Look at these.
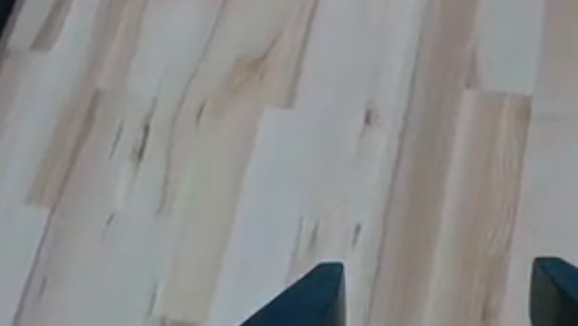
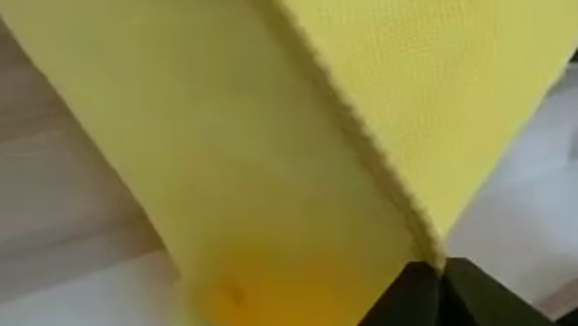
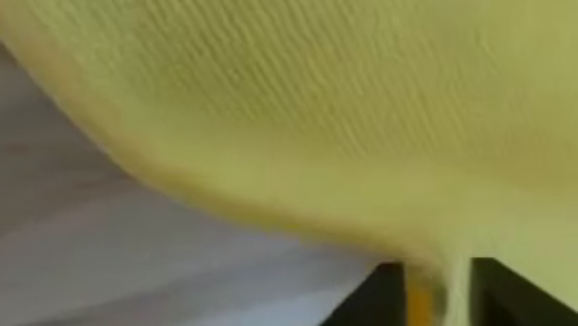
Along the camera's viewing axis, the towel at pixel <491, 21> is 0.125 meters out.
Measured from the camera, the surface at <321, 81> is 0.120 meters away.
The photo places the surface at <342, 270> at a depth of 0.163 meters.
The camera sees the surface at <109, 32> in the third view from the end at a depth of 0.522 meters.
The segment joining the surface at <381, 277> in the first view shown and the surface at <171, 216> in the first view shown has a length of 0.145 meters.
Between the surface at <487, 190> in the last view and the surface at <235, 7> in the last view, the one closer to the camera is the surface at <235, 7> in the last view.
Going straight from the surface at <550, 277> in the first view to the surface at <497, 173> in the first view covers 0.319 meters.
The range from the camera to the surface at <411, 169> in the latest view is 0.134 meters.
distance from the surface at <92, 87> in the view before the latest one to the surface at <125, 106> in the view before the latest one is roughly 0.008 meters
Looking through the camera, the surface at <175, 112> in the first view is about 0.480 meters away.
